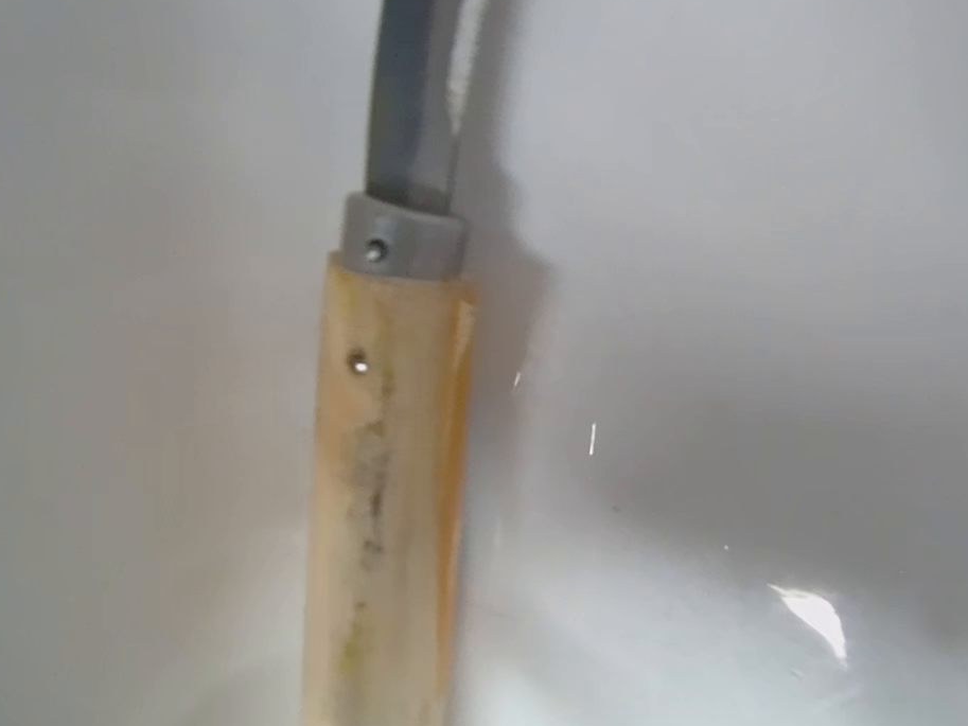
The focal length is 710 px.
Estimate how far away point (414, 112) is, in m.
0.10
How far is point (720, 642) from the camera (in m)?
0.12
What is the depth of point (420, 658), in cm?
11.2
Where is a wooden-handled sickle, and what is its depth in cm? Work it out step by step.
Pixel: (396, 303)
Edges: (321, 338), (469, 354)
Apparent size = √((469 - 321)² + (354 - 338)²) = 149 px
True size ≈ 2.1 cm
Distance = focal length × true size / apparent size = 710 × 2.1 / 149 = 10.0 cm
